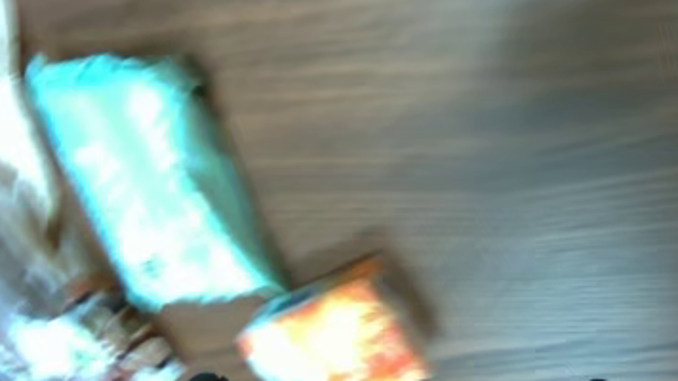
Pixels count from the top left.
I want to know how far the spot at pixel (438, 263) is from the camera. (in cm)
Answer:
26.2 cm
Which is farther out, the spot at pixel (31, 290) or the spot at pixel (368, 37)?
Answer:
the spot at pixel (31, 290)
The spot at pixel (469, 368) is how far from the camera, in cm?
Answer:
28.0 cm
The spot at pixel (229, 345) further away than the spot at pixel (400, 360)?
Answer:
yes
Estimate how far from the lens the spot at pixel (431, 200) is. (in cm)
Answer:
25.0 cm
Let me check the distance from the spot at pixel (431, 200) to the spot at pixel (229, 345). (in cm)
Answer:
14.6 cm
